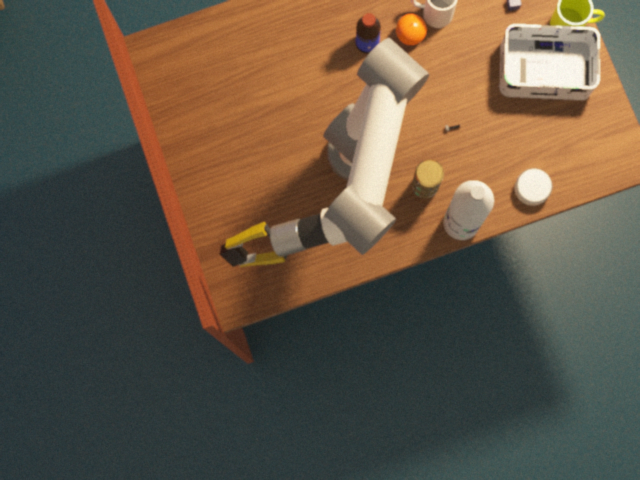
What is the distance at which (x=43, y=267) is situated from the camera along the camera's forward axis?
133.52 inches

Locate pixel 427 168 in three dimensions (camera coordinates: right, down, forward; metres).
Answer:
(0.248, -0.165, 2.437)

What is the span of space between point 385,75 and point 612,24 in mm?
1598

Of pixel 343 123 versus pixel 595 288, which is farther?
pixel 595 288

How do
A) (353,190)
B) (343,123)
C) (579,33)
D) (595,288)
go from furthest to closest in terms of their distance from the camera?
1. (595,288)
2. (579,33)
3. (343,123)
4. (353,190)

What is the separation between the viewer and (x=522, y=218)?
2.535m

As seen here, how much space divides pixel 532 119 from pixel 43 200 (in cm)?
166.0

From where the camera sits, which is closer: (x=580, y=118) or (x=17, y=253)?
(x=580, y=118)

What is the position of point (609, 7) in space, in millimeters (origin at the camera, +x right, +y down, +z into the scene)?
(962, -772, 3515)

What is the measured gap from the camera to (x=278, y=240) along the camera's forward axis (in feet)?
7.372

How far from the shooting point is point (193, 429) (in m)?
3.287

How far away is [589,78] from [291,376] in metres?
1.325

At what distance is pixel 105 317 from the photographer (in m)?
3.358

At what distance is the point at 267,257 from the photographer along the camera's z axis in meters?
2.322

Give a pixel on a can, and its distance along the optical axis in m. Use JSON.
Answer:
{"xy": [427, 178], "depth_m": 2.432}

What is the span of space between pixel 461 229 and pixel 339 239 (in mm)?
349

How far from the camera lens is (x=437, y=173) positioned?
243.4 cm

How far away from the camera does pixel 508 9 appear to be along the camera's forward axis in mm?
2629

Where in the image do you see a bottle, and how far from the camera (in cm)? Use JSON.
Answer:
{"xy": [367, 33], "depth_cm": 250.7}
